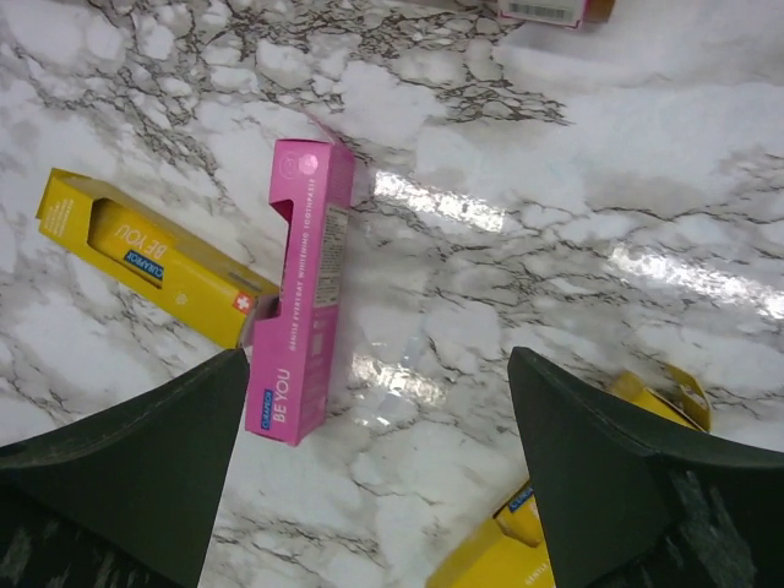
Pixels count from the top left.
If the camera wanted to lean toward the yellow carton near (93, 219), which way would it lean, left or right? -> left
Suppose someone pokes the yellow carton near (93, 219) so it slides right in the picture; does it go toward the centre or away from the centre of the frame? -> toward the centre
